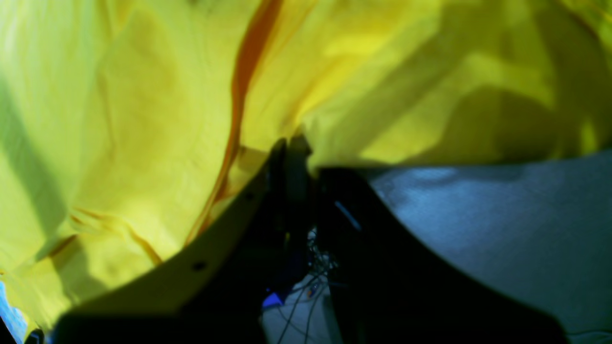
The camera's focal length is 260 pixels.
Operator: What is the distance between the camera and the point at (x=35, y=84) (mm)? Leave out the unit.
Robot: 166
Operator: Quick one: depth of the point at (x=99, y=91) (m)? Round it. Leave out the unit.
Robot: 0.14
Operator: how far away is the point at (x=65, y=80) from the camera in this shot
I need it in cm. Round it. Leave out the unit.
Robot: 15
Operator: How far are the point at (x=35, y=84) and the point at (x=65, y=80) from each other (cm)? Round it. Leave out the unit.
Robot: 3
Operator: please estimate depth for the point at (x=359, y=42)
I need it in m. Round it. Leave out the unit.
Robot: 0.09
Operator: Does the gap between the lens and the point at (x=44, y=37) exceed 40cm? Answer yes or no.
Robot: No.
